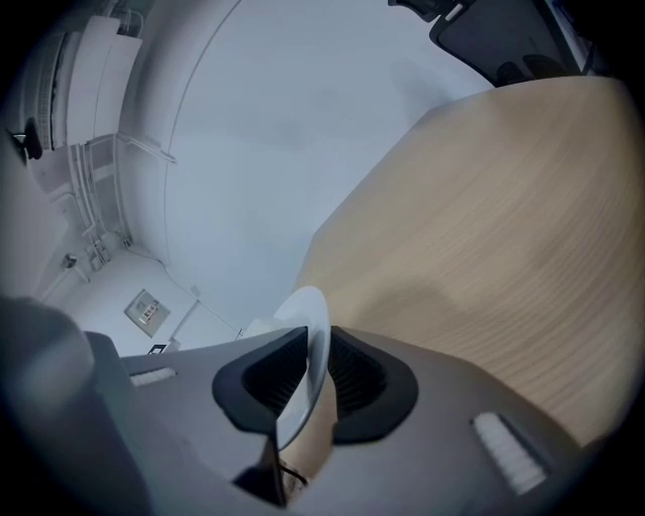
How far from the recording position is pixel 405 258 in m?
0.236

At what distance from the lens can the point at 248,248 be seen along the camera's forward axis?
117.8 cm

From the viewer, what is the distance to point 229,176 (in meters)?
0.858

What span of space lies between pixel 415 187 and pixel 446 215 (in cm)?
15.1

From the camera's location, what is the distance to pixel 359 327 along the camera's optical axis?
0.234 meters

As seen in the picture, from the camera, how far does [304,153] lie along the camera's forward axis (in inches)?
29.30

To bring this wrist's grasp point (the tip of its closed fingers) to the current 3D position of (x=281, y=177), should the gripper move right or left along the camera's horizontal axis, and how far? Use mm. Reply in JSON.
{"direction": "left", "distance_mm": 227}

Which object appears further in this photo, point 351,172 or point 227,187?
point 227,187

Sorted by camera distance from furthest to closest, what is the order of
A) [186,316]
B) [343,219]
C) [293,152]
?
[186,316], [293,152], [343,219]

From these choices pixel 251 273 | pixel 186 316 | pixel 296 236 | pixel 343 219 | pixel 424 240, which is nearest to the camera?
pixel 424 240

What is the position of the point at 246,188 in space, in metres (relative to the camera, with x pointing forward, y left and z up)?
(0.897, 0.490, 0.434)

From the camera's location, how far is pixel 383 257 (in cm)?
28.6

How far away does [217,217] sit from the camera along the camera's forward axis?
1048 millimetres

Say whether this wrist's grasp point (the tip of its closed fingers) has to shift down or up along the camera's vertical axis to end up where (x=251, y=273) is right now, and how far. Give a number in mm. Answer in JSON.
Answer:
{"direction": "down", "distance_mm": 121}

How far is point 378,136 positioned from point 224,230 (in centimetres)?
124.6

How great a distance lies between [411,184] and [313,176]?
2.004 ft

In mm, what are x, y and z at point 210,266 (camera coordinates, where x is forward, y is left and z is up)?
(1393, 1164, -122)

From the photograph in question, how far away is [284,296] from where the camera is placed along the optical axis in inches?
57.41

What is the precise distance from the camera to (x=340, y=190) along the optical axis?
83.9 cm

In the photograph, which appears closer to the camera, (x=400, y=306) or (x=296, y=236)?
(x=400, y=306)

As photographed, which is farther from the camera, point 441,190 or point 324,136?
point 324,136

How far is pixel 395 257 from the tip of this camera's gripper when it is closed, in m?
0.212

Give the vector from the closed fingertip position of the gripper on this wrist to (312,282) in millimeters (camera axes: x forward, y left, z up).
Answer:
(414, 21, -43)

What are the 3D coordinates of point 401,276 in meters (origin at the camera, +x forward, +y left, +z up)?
(0.222, -0.126, -0.034)

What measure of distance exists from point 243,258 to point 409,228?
1301 millimetres

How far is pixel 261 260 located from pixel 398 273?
3.861 ft

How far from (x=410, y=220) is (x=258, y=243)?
1.086 m
